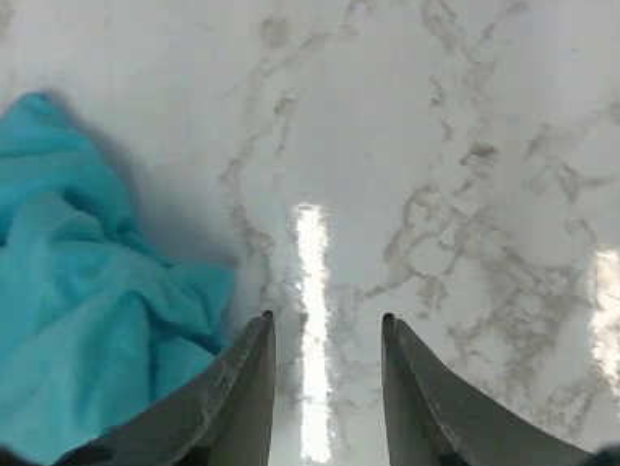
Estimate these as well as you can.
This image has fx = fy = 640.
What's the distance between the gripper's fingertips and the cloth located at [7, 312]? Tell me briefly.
0.156 metres in a straight line.
